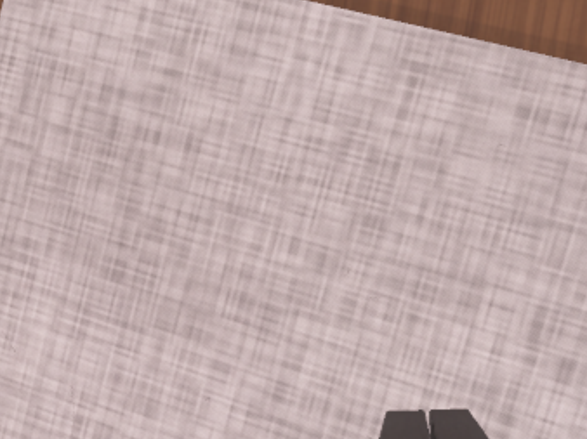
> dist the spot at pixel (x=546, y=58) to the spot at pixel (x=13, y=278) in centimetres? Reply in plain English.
Straight line: 17 cm.
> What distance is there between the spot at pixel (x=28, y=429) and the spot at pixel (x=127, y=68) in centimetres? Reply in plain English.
Around 11 cm, point to point.
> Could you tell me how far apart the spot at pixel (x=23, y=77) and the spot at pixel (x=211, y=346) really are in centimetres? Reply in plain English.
Estimated: 10 cm.
